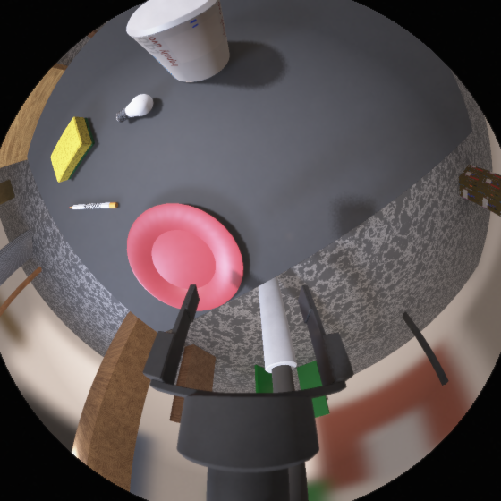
The alignment correction needed for the plate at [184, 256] in the gripper's frame is 4in to the left and 0in up.
The alignment correction needed for the bulb in the gripper's frame is 5in to the left and 8in up.
The alignment correction needed for the pencil in the gripper's frame is 9in to the left and 4in up.
The alignment correction needed for pixel [301, 151] in the gripper's frame is 2in to the right and 5in up.
The alignment correction needed for pixel [258, 135] in the gripper's frame is 0in to the right and 6in up.
